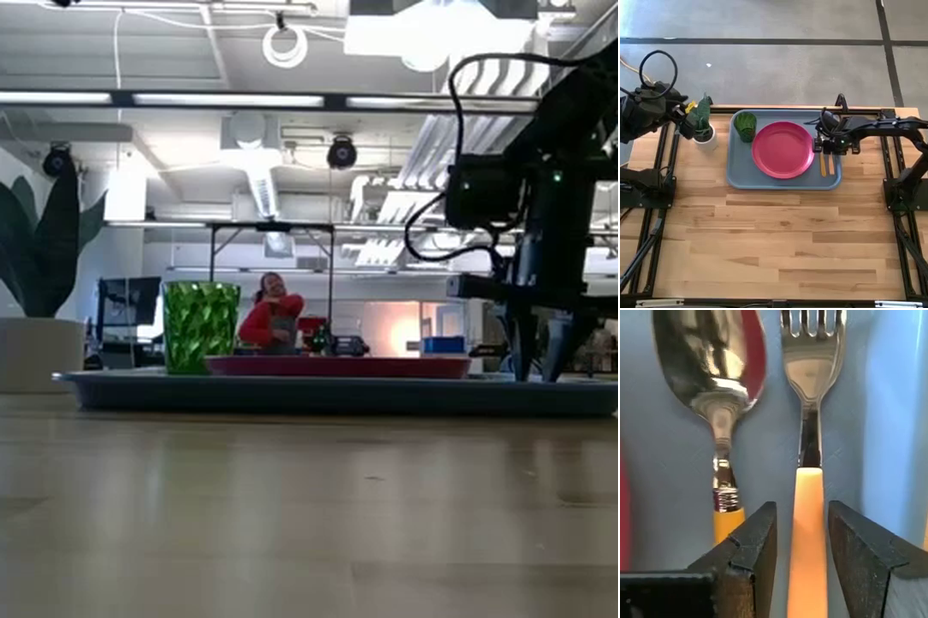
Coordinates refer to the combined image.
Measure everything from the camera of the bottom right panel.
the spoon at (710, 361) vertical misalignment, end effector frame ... Up: 6 cm.
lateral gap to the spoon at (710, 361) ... Left: 4 cm.
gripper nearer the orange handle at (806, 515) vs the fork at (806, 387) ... The orange handle.
